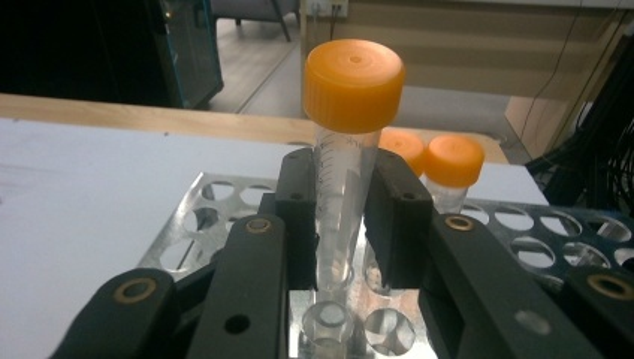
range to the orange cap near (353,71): 2 in.
